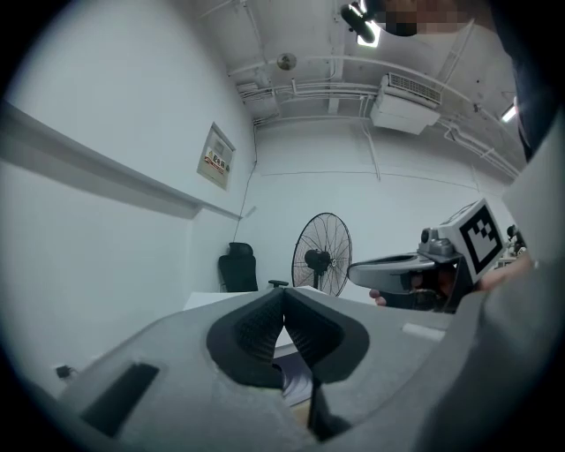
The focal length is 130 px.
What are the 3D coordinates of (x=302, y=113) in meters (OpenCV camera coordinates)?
(0.315, -1.752, 1.760)

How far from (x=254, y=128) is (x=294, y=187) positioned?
1.215 m

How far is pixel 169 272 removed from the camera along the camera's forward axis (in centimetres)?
76.8

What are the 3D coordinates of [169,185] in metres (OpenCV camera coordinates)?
(-0.697, -0.231, 0.665)

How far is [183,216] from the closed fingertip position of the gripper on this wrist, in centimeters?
113.1

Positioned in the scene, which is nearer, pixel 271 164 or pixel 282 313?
pixel 282 313

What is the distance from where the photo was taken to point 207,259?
3.627 feet

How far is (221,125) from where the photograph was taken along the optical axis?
3.538ft

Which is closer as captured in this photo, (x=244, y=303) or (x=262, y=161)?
(x=244, y=303)

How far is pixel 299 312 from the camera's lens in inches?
3.19

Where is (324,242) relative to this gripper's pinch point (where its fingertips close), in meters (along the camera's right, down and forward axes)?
(0.346, 0.109, 0.981)

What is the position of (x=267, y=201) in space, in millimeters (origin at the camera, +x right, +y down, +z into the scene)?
(-200, -276, 1692)

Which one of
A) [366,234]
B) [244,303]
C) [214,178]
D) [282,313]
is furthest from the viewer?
[366,234]

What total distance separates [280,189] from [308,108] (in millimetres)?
1486

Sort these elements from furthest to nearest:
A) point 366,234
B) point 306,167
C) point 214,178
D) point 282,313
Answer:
point 306,167, point 366,234, point 214,178, point 282,313

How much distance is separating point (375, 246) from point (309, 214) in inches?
35.00

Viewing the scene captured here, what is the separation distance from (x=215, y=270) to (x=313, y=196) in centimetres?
138.9

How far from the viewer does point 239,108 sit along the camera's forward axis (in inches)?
52.85

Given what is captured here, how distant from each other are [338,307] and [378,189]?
6.287 ft

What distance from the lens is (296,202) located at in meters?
1.632

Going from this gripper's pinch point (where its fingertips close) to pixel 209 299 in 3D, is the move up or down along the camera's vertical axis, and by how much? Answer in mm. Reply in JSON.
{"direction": "down", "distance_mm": 170}

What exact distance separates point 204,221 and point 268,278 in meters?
0.973

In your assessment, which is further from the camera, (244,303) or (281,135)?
(281,135)

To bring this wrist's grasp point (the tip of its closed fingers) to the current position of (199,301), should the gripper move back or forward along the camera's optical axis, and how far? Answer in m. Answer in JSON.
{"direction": "forward", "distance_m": 0.197}

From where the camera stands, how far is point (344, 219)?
1492 mm

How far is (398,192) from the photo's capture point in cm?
141.9

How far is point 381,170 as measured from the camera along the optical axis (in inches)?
59.15
